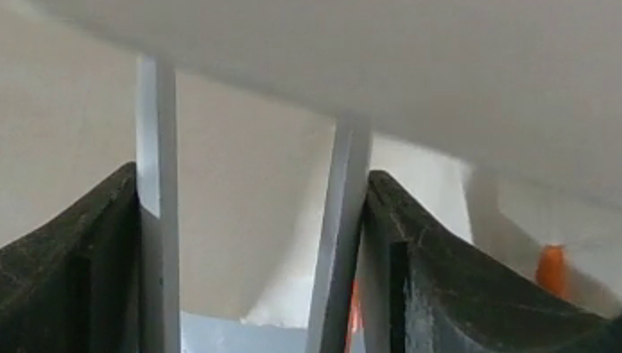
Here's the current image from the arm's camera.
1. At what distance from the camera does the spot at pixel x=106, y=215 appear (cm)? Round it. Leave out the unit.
12
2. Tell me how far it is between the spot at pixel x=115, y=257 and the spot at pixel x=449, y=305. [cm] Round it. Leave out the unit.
5
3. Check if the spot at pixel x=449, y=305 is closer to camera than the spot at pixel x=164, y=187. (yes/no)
yes
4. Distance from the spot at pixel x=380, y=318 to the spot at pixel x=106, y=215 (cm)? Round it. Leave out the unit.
4
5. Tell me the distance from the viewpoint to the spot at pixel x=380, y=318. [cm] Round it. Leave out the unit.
11
